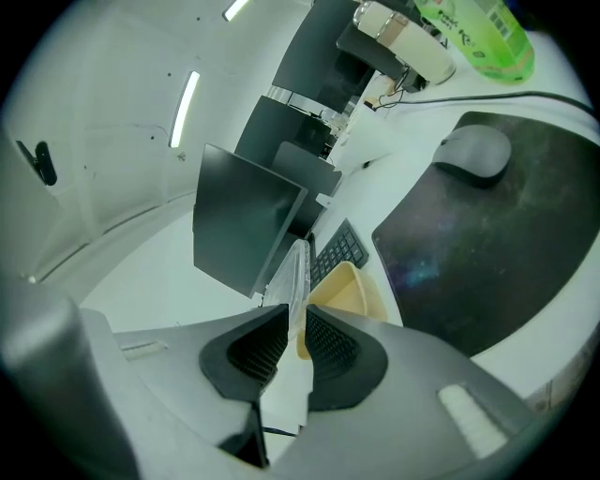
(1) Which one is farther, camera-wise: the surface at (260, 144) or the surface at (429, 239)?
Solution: the surface at (260, 144)
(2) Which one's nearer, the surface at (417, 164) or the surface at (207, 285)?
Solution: the surface at (417, 164)
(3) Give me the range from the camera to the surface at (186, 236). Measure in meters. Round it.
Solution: 1.86 meters
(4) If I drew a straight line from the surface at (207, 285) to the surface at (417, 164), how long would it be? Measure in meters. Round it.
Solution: 1.97 meters
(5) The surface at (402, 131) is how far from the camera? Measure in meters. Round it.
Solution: 0.22 meters
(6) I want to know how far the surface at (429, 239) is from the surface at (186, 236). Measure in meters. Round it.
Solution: 2.58 meters
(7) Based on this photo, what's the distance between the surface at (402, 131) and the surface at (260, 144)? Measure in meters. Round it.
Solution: 0.51 meters
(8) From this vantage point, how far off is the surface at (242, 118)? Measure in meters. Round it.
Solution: 2.09 meters
